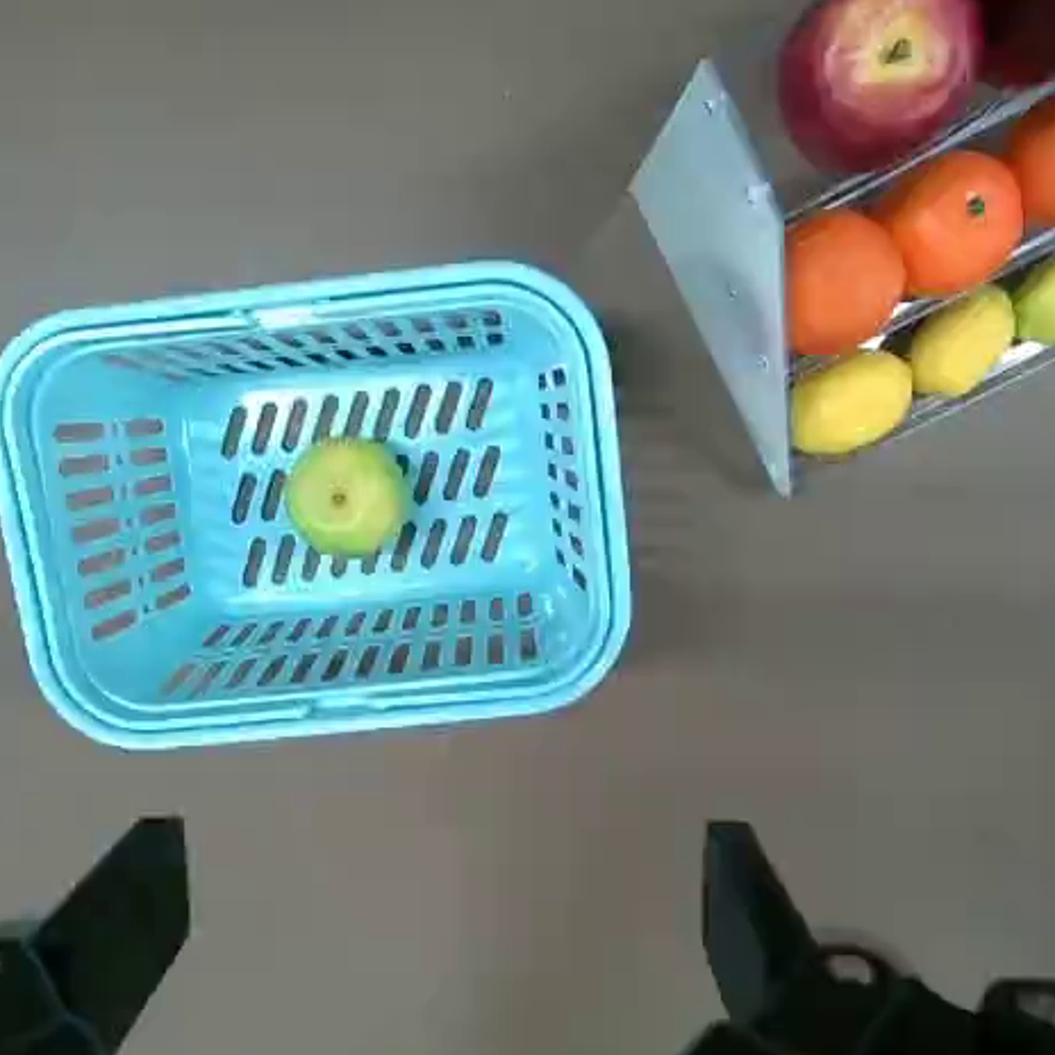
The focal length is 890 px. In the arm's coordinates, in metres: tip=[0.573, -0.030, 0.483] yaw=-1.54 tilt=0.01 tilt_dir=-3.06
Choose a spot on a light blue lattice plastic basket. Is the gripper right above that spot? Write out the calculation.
Light blue lattice plastic basket: pixel (96, 660)
Going straight down, the gripper lands at: (497, 530)
Error right in the image ~ -0.225 m
Error up in the image ~ -0.054 m
Image right, in the arm's axes = (cos(yaw), sin(yaw)) = (cos(-1.54), sin(-1.54)) = (0.031, -1.000)
Image up, in the arm's axes = (-sin(yaw), cos(yaw)) = (1.000, 0.031)
Move = error right * image right + error up * image up = -0.225 * (0.031, -1.000) + (-0.054) * (1.000, 0.031) = (-0.061, 0.223) m
Goal = tip + move = (0.573, -0.030) + (-0.061, 0.223) = (0.512, 0.193) m
Distance to move = sqrt((-0.061)**2 + 0.223**2) = 0.231 m
Lined up (within 0.02 m)? 0.231 >= 0.02, so no
